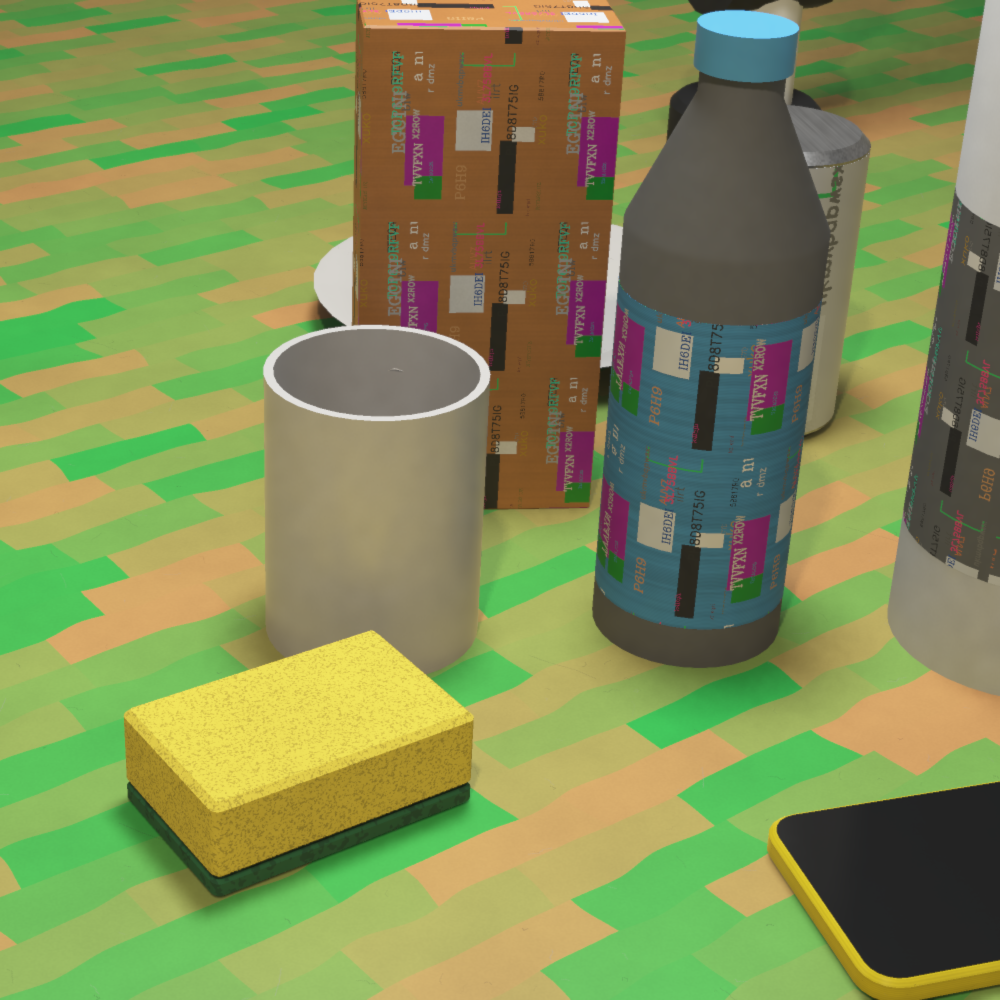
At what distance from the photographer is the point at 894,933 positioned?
549 mm

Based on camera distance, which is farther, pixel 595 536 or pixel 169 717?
pixel 595 536

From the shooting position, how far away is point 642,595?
2.192ft

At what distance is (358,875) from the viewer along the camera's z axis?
1.880ft

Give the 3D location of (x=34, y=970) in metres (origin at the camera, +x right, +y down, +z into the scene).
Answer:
(-0.121, 0.122, 0.533)

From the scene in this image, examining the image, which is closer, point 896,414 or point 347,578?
point 347,578

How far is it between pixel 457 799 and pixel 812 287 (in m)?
0.188

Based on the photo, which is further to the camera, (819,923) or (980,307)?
(980,307)

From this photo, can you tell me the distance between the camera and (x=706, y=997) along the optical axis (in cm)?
53.6

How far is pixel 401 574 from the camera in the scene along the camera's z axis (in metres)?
0.641

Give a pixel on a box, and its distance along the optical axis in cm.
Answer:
[495,211], 70.6 cm

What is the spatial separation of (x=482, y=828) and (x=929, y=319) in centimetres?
44.2

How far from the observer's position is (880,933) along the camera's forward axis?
0.549m

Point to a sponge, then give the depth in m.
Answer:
(296, 760), 0.566 m

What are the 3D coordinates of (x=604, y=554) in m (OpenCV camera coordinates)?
(0.035, 0.018, 0.679)

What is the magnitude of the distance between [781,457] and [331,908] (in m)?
0.204

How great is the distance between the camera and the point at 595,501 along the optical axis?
30.44 inches

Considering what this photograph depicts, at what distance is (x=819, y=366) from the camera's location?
0.810m

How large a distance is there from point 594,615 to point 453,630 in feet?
0.189
